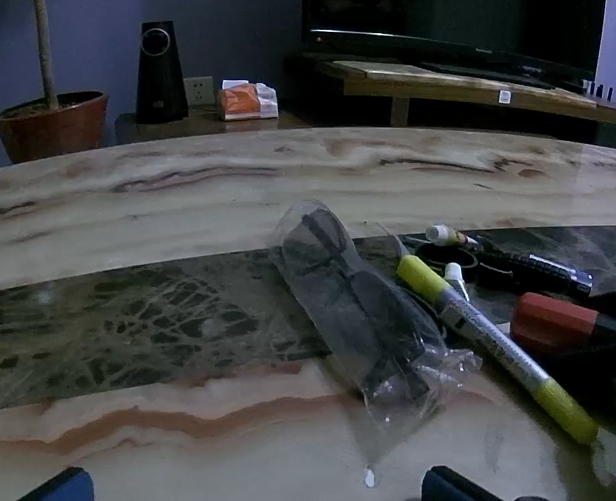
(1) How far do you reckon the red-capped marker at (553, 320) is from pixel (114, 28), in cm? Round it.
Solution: approx 134 cm
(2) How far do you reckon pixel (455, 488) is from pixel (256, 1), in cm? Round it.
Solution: approx 144 cm
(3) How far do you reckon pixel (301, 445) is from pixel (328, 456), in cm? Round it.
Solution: approx 1 cm
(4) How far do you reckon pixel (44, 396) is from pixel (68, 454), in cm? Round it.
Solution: approx 4 cm
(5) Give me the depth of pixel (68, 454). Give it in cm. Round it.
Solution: Approximately 15 cm.
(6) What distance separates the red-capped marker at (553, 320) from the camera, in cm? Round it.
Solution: Estimated at 20 cm.
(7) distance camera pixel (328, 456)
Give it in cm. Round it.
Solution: Its depth is about 16 cm.
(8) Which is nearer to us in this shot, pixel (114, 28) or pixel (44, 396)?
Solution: That would be pixel (44, 396).
